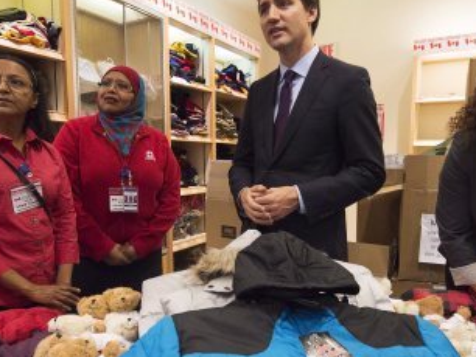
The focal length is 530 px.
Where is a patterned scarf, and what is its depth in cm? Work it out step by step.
Position in the image: (125, 123)
Edges: (115, 145), (143, 81)
Size in the image = √((143 - 115)² + (145 - 81)²) = 70 px
Actual size ≈ 27.1 cm
Distance from the camera = focal length × actual size / size in the image = 530 × 27.1 / 70 = 205.2 cm
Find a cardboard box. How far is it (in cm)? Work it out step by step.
Position in the image: (414, 216)
Edges: (414, 280), (422, 155)
Size in the image = √((422 - 414)² + (280 - 155)²) = 125 px
Actual size ≈ 50.4 cm
Distance from the camera = focal length × actual size / size in the image = 530 × 50.4 / 125 = 213.7 cm
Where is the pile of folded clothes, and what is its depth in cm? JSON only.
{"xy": [11, 27], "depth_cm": 232.1}
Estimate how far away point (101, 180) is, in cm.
203.0
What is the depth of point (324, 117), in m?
1.595
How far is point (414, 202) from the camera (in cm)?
216.1
